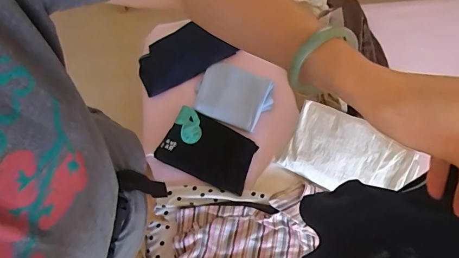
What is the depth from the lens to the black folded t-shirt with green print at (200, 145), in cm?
93.3
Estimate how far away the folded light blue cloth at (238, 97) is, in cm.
98.0
